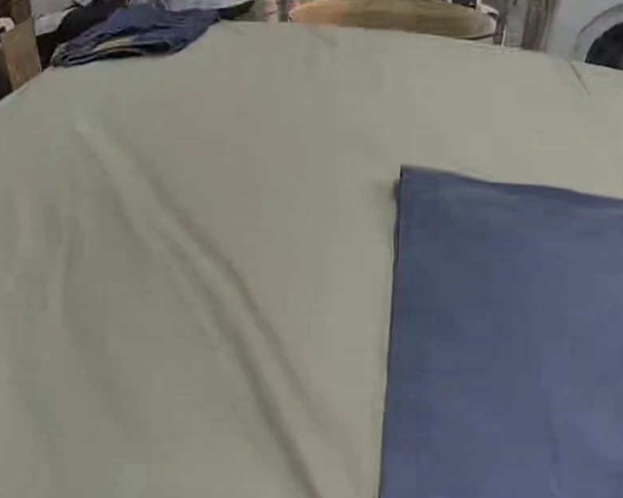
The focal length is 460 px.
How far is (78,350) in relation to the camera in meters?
0.28

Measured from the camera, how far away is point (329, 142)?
1.498 feet

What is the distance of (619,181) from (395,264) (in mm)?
285

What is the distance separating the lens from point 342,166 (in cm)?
42.1

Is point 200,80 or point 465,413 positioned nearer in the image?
point 465,413

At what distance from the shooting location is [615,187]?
1.277 feet

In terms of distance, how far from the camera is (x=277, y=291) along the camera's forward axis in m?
0.30

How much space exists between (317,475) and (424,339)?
0.10 meters

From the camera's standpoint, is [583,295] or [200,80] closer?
[583,295]

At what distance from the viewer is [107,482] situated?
21.4 cm

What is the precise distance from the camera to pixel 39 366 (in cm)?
27.3

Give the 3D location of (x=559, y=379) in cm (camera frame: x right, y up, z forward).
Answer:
(14.4, -7.7, 23.3)

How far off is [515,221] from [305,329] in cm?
19.0

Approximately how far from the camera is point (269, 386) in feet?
0.82

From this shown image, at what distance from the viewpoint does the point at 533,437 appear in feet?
0.69

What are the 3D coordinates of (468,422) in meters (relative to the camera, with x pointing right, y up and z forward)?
(0.082, -0.093, 0.222)

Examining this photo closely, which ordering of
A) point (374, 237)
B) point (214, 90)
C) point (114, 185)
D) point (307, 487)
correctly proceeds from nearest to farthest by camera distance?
point (307, 487) → point (374, 237) → point (114, 185) → point (214, 90)

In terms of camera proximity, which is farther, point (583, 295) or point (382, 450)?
point (583, 295)

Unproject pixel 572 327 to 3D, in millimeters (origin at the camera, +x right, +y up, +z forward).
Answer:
(169, -49, 260)

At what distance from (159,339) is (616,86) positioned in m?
0.80

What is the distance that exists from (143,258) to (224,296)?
82 mm

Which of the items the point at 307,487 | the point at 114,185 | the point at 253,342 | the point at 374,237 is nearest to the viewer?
the point at 307,487

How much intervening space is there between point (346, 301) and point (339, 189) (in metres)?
0.13
